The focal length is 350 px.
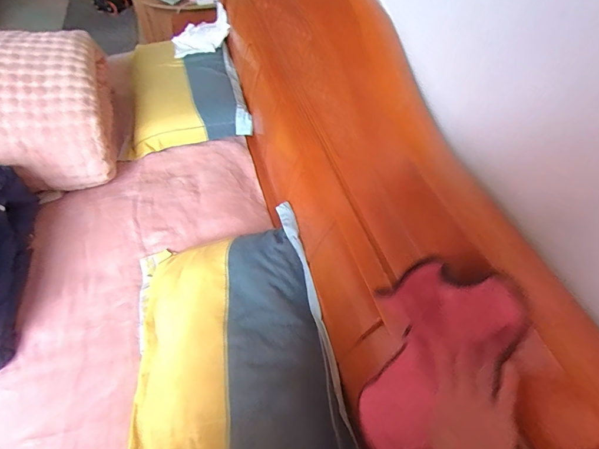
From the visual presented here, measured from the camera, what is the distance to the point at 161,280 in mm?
842

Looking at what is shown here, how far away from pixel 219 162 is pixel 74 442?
2.594ft

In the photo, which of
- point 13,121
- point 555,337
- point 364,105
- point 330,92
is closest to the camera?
point 555,337

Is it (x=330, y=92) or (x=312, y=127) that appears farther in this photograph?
(x=312, y=127)

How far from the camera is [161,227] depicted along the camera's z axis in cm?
94.6

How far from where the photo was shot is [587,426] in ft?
1.06

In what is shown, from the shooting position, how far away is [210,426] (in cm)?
61.4

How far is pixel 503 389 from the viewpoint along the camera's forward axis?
0.36 metres

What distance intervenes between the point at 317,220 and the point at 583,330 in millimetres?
483

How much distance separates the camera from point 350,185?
65.7cm

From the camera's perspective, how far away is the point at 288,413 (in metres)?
0.61

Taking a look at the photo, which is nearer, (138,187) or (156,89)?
(138,187)

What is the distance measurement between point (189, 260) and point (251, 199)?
0.28 meters

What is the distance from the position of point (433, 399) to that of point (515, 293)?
0.582ft

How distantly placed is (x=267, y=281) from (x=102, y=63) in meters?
0.95

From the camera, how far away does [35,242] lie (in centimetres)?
88.5

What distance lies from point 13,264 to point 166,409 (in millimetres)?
525

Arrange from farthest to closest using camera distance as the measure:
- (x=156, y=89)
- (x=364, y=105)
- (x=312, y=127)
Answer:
(x=156, y=89) → (x=312, y=127) → (x=364, y=105)

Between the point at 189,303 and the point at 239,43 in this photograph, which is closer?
the point at 189,303

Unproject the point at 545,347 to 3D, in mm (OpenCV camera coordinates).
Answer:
(254, 127, 360)

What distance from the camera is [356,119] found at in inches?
24.94

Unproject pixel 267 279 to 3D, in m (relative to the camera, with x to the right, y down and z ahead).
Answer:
(-0.071, 0.121, 0.765)

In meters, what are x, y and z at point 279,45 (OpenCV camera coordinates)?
(-0.054, -0.485, 0.940)
